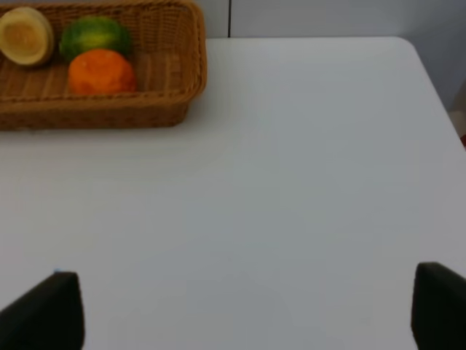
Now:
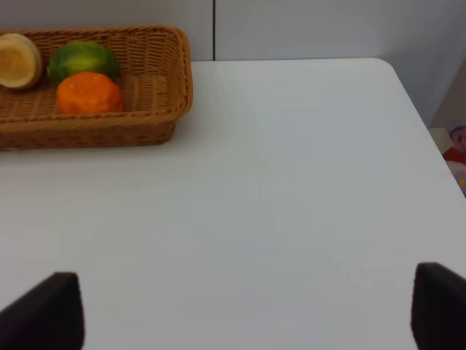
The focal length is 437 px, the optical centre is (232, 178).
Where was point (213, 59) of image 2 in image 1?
[228, 36]
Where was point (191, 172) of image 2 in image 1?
[203, 155]
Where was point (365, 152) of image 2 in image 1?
[384, 138]
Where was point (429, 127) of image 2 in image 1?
[449, 111]
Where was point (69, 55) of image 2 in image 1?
[81, 31]
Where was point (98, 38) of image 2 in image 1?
[111, 13]
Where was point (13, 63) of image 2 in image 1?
[24, 38]
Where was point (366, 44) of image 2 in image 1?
[388, 22]
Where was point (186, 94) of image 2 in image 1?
[199, 74]
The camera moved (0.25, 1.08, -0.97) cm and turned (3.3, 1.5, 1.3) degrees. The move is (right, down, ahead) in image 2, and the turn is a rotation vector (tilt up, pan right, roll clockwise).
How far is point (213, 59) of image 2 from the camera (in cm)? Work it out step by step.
In image 1: (228, 36)
Lens distortion: small
Without the rotation = (228, 36) rotated by (-3.3, -1.5, -1.3) degrees = (214, 64)
Shift in y = 64 − 59 = 5 px, too small to triangulate
Depth ≈ 67.9 cm
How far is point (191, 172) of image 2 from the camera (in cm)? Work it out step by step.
In image 1: (203, 155)
Lens distortion: small
Without the rotation = (203, 155) rotated by (-3.3, -1.5, -1.3) degrees = (191, 181)
Shift in y = 181 − 172 = 9 px, too small to triangulate
Depth ≈ 51.4 cm
